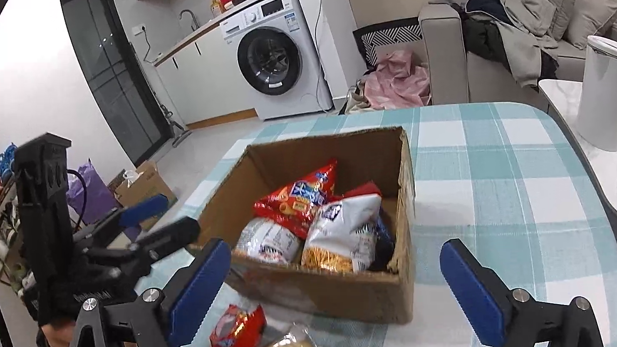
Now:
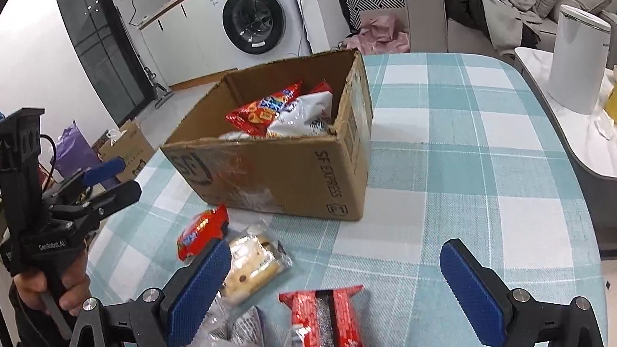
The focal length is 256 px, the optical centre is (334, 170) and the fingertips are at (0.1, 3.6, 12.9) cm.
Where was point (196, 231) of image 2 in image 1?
[232, 337]
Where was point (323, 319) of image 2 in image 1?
out of view
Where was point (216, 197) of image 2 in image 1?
[249, 292]
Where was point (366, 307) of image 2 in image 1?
out of view
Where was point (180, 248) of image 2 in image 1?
[214, 345]
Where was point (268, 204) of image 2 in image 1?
[308, 308]
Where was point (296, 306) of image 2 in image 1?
out of view
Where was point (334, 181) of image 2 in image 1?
[386, 298]
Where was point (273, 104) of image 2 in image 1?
[307, 192]
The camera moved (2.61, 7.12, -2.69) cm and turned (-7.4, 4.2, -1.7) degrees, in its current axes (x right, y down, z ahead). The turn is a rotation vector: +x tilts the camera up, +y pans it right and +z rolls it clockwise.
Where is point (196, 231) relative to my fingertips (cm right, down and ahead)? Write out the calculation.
Same point in image 1: (232, 337)
Lens distortion: too large to triangulate
Depth by eye ≈ 23.9 cm
Right of the camera ≈ -14.8 cm
Down from the camera ≈ 6.5 cm
Offset = (right, down, depth) − fingertips = (-14.8, 6.5, 23.9) − (0.1, 3.6, 12.9) = (-14.9, 2.9, 11.0) cm
If I closed now, would that point be between the fingertips? no
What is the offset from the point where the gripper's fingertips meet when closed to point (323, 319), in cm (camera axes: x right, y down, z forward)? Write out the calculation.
Same point in image 1: out of view, so can't triangulate
Depth by eye ≈ 16.7 cm
Right of the camera ≈ -0.9 cm
Down from the camera ≈ 11.0 cm
Offset = (right, down, depth) − fingertips = (-0.9, 11.0, 16.7) − (0.1, 3.6, 12.9) = (-1.0, 7.4, 3.8) cm
If I closed now, would that point be between the fingertips? no
